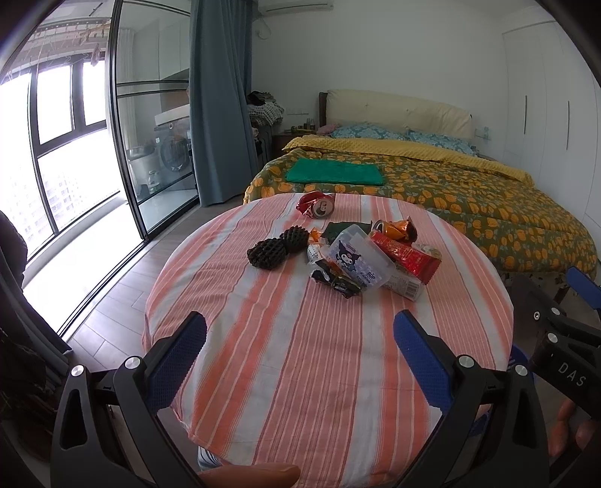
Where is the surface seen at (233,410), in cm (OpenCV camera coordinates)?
(-6.8, 16.3, 19.0)

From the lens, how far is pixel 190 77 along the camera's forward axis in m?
1.256

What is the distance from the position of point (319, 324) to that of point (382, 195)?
0.531m

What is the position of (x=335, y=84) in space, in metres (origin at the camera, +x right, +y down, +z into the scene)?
(0.396, -1.851, 2.029)

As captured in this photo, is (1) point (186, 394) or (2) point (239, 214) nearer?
(1) point (186, 394)

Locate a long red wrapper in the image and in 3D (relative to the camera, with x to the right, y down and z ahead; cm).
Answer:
(406, 252), at (14.7, 0.0, 29.5)

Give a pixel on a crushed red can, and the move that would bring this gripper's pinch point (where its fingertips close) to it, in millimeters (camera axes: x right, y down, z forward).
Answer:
(316,205), offset (38, -143, 394)

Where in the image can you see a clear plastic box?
[353, 259]

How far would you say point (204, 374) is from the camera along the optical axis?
0.223 m

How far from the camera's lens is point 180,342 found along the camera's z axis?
0.084m

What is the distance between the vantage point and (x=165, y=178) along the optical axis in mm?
2296

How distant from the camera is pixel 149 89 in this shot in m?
1.132

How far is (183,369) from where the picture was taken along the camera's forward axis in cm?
8.2

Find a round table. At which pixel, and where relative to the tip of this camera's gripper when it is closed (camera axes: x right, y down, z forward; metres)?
(301, 360), offset (0.002, 0.090, 0.112)

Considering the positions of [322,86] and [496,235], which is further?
[322,86]

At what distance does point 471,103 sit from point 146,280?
3.458 metres

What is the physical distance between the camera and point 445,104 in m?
1.718

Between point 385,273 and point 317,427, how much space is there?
0.677ft

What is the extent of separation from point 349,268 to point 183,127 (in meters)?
2.510

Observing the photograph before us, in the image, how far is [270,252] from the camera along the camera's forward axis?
369 mm

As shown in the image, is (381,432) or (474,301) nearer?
(381,432)
